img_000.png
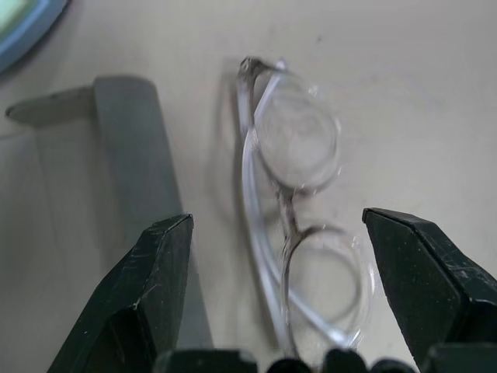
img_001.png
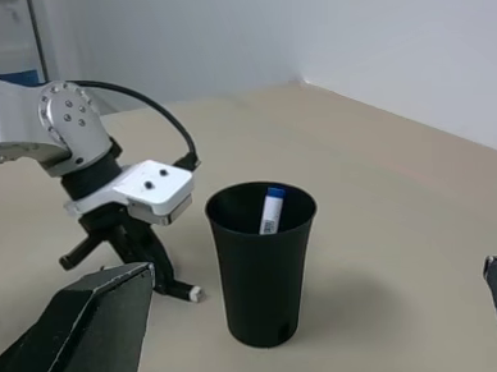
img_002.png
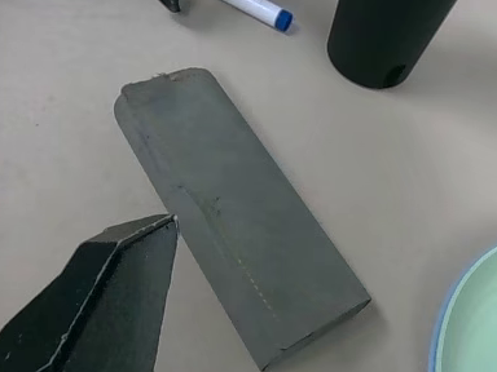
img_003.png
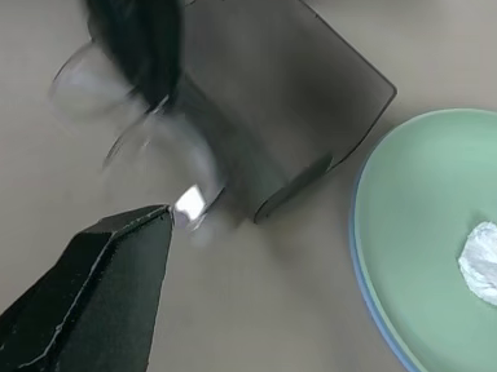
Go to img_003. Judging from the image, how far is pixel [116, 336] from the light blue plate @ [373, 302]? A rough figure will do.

18 centimetres

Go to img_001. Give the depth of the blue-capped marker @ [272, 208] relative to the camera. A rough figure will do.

38 centimetres

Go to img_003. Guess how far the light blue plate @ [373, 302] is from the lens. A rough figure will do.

23 centimetres

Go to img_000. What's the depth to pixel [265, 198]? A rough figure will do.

12 centimetres

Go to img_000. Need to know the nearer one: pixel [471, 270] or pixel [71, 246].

pixel [471, 270]

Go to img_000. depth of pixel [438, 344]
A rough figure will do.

7 centimetres

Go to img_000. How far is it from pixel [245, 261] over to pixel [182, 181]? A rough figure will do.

4 centimetres

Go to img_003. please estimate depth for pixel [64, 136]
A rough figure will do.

26 centimetres

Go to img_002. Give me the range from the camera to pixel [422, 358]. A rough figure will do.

23 centimetres

